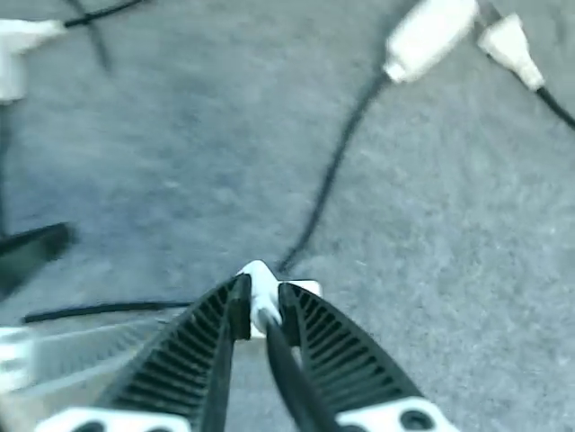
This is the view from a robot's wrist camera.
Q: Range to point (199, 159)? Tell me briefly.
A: Point (199, 159) sits about 11.2 in away.
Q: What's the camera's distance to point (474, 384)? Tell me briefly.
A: It's roughly 8.9 in from the lens.
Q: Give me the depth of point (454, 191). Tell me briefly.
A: It's 9.9 in away.
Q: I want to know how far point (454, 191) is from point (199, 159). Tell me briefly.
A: It's about 6.6 in.
